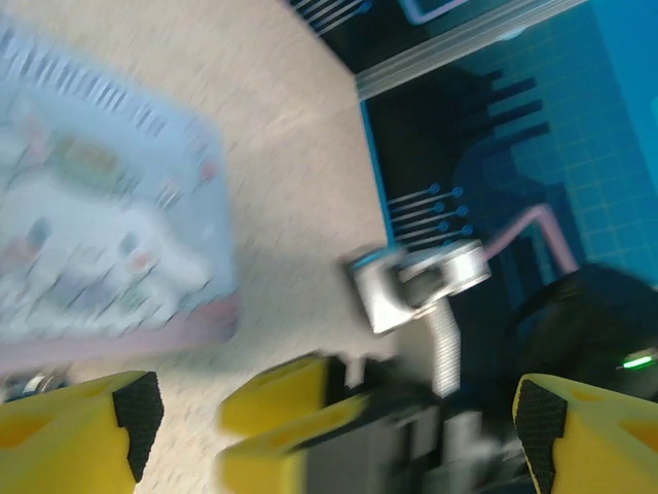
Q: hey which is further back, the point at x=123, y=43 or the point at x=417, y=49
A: the point at x=417, y=49
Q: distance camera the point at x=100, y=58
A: That's 0.280 meters.
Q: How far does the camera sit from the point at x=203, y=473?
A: About 0.269 meters.
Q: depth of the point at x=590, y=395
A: Approximately 0.078 meters.
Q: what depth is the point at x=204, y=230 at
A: Maybe 0.221 meters.
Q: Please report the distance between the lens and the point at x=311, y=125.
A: Approximately 0.560 meters.
